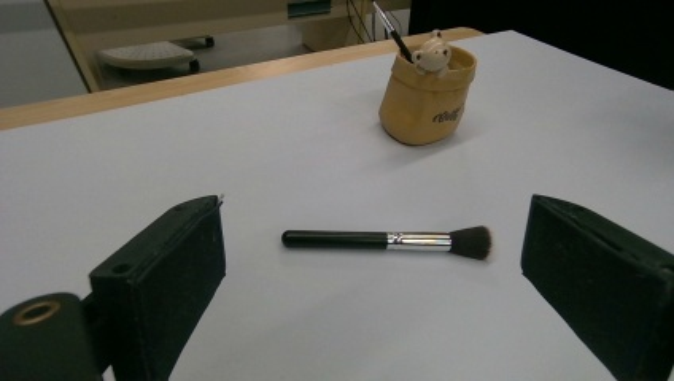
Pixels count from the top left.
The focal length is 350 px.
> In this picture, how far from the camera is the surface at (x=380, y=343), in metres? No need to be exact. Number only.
0.20
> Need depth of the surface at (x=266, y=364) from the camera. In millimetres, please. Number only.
187
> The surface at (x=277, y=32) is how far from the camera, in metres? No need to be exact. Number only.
2.31
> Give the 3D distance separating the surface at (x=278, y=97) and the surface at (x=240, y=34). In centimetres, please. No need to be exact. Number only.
215
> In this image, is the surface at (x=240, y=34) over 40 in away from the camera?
Yes.
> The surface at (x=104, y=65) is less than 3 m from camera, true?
Yes.
